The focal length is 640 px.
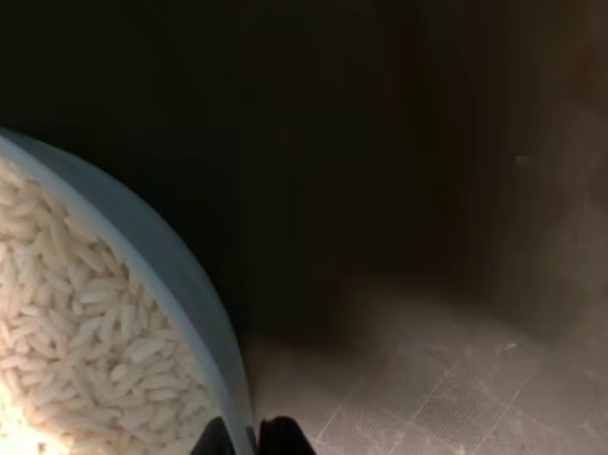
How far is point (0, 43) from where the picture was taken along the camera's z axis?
10.9 cm

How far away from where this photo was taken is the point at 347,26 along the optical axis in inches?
4.14

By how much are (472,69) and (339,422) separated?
0.220 ft

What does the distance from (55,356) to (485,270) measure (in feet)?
0.259

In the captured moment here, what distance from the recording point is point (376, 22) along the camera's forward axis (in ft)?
0.344

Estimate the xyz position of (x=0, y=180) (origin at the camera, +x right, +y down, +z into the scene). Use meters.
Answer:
(-0.054, -0.008, 0.109)

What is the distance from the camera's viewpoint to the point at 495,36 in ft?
0.342

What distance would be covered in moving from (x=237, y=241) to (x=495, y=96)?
50 millimetres

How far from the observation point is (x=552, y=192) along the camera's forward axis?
0.357 ft

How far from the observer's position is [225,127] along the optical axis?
4.31 inches

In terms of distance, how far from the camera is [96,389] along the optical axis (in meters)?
0.116

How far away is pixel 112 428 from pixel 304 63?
0.075 metres

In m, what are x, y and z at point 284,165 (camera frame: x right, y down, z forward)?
(-0.004, -0.011, 0.110)

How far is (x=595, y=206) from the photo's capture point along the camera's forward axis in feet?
0.357

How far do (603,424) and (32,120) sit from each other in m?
0.116

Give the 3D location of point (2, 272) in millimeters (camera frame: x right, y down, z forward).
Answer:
(-55, 8, 111)

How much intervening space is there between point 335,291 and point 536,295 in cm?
3.4

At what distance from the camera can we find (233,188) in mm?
112
